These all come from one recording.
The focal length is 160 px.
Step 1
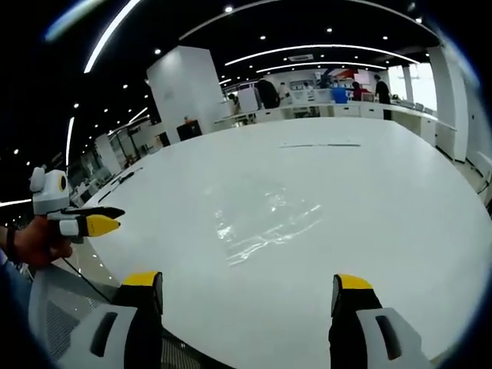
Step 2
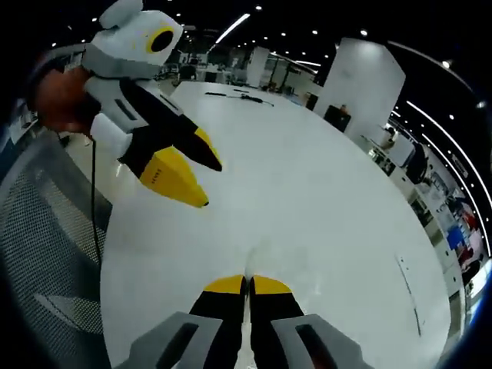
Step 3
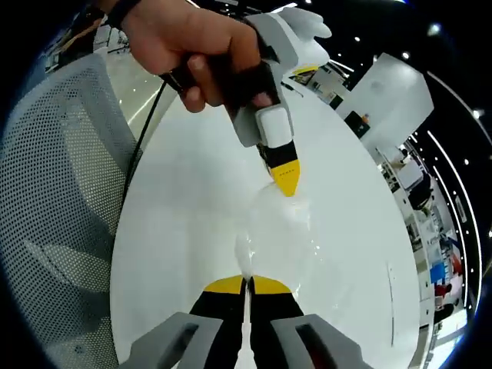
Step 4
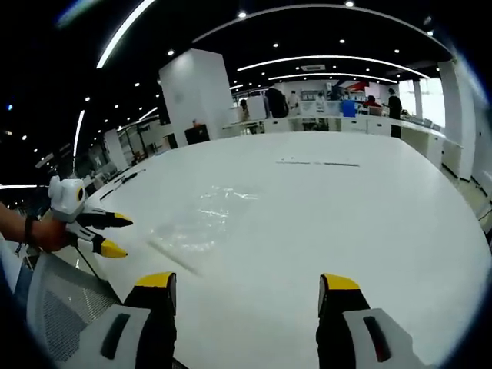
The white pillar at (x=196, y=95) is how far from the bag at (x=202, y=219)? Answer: 2.46 metres
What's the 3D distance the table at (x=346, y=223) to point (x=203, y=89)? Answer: 2.64 metres
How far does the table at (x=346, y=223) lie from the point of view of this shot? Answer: 0.24 metres
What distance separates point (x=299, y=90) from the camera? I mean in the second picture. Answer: 4.02 metres
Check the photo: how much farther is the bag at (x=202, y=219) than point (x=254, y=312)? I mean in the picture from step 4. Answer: 0.19 metres
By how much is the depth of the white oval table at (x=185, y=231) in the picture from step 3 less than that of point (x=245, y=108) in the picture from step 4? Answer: 2.15 metres
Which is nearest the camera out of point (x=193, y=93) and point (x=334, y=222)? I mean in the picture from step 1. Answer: point (x=334, y=222)
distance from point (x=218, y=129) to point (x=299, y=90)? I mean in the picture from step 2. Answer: 4.97 metres
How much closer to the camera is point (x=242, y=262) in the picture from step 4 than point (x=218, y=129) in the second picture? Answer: 0.22 metres
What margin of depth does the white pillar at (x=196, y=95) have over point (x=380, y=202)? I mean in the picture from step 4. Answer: 1.82 metres
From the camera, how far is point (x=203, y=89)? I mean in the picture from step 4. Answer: 2.08 metres
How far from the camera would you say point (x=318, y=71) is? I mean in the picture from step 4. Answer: 4.12 metres
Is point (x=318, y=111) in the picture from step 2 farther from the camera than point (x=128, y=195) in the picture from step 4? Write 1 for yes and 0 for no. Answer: 1
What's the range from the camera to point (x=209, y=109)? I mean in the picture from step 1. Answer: 2.30 metres
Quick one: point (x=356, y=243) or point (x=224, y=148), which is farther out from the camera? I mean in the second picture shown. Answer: point (x=224, y=148)
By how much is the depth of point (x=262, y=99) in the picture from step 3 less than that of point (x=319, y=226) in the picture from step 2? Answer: 0.18 metres
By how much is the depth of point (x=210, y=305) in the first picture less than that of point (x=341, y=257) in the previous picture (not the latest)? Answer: 0.09 metres
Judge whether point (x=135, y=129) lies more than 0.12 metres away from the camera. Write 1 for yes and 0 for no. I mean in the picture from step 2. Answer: 0
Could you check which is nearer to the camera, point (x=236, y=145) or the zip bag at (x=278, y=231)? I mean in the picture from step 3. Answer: the zip bag at (x=278, y=231)
